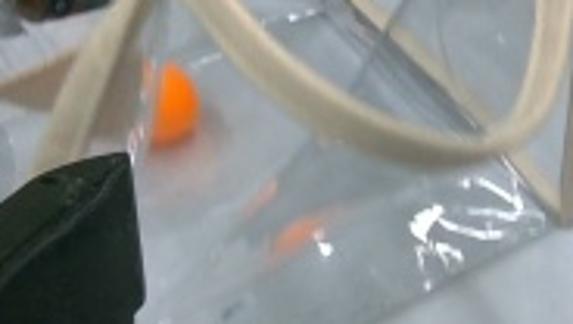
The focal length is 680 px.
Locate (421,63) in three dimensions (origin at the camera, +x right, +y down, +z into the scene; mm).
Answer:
(78, -56, 381)

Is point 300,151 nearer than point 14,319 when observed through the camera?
No

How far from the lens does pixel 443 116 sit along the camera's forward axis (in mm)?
356

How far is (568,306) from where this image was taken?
27.8cm

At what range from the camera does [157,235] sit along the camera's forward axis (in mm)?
327

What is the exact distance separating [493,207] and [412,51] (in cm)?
11.7

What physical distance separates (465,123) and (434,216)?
64mm

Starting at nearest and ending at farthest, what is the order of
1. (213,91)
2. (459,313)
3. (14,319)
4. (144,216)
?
(14,319) < (459,313) < (144,216) < (213,91)

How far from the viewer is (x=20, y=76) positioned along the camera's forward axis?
191mm

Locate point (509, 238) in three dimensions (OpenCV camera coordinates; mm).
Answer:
(103, 35, 303)

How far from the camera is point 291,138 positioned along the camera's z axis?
35.7cm

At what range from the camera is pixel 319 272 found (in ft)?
0.999

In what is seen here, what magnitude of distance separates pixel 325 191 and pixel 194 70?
117 mm

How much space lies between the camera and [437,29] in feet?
1.310

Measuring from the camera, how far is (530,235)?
0.991 ft

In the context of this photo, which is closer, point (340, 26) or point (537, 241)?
point (537, 241)

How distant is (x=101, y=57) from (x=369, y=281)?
176 mm

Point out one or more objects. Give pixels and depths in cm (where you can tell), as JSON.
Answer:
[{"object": "bag", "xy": [384, 63], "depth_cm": 38.8}, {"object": "inner ball", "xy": [172, 104]}]
